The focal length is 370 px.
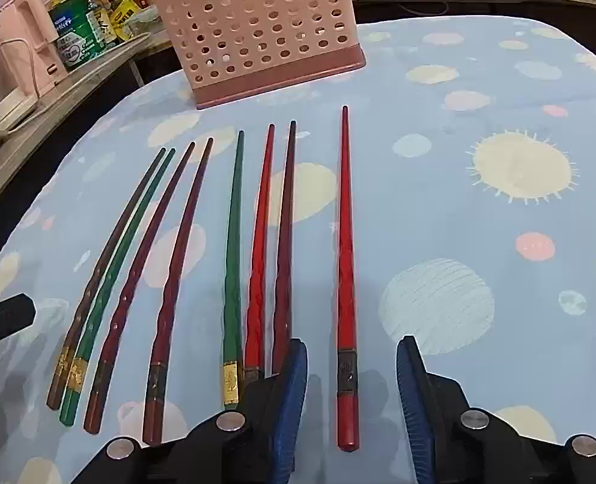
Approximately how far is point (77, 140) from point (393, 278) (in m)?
0.543

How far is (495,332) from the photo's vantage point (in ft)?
0.427

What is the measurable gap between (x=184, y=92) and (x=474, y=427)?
478mm

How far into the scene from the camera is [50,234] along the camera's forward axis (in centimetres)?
30.4

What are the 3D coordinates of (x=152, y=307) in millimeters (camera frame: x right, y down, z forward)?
(-83, 35, 197)

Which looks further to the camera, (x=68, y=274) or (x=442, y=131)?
(x=68, y=274)

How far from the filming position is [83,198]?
0.325 metres

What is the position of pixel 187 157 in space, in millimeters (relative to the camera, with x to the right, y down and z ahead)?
(-94, -71, 298)

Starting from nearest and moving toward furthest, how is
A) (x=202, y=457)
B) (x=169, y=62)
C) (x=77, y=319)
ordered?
1. (x=202, y=457)
2. (x=77, y=319)
3. (x=169, y=62)

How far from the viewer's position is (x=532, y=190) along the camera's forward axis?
6.79 inches

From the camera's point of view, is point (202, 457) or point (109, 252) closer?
point (202, 457)

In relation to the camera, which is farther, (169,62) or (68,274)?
(169,62)

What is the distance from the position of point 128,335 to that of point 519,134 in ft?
0.886

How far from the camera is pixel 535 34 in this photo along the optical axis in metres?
0.334

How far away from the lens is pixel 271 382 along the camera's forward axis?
0.096m

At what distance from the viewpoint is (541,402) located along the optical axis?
0.344ft

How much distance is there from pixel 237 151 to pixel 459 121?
6.47 inches

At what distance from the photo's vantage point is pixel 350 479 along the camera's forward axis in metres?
0.111

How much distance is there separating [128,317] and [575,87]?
0.376 meters

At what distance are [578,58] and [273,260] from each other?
0.371 m

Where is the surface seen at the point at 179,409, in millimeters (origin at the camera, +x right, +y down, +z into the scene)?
(-56, 74, 150)

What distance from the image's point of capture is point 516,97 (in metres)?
0.237

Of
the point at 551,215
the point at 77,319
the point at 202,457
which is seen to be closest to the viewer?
the point at 202,457
